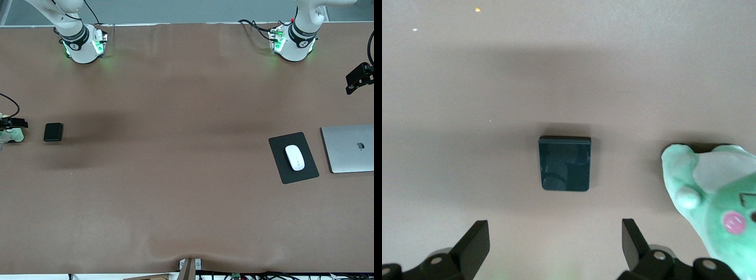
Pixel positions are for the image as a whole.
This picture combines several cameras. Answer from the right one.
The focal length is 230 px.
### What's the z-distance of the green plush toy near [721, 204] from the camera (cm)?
18.9 cm, roughly.

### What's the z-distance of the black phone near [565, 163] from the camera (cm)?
31.7 cm, roughly.

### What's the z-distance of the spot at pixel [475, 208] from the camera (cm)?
38.3 cm, roughly.

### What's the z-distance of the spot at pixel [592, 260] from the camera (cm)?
41.6 cm, roughly.

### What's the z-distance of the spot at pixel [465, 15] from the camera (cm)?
25.6 cm, roughly.

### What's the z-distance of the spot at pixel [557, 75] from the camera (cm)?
27.8 cm, roughly.

